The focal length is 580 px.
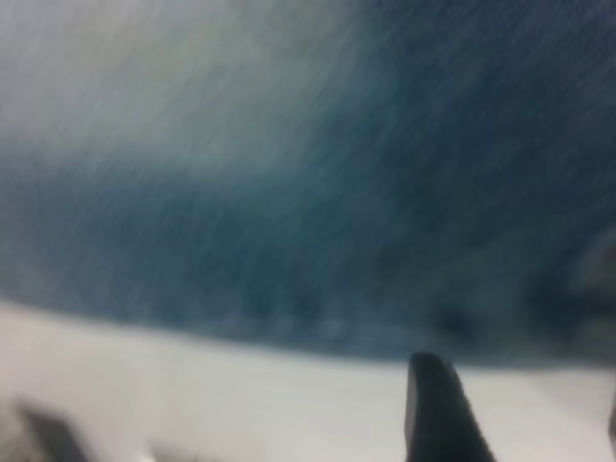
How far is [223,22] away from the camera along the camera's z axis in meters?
0.131

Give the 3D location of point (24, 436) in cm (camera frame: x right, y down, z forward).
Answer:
(-13.5, 9.8, 28.7)

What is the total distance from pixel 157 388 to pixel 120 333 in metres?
0.025

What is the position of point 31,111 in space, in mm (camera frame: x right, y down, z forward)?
(-79, -36, 171)

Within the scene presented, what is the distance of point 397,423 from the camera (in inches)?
6.48

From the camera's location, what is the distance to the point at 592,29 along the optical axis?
101mm

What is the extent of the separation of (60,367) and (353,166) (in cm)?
16.8

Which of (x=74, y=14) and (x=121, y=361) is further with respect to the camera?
(x=121, y=361)

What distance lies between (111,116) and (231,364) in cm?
8.4

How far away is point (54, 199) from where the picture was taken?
0.613 ft

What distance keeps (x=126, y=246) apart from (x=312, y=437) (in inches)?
3.28

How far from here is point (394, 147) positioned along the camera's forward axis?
0.126 metres

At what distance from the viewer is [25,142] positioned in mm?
179

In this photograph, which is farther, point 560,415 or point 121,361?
point 121,361

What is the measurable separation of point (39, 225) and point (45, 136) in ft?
0.120

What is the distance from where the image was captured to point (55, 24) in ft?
0.499

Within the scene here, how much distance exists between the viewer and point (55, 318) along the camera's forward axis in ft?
0.735

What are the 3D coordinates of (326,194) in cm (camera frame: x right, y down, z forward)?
(0.6, -1.0, 14.0)

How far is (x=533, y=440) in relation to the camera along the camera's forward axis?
0.146 metres

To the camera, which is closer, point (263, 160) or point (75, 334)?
point (263, 160)
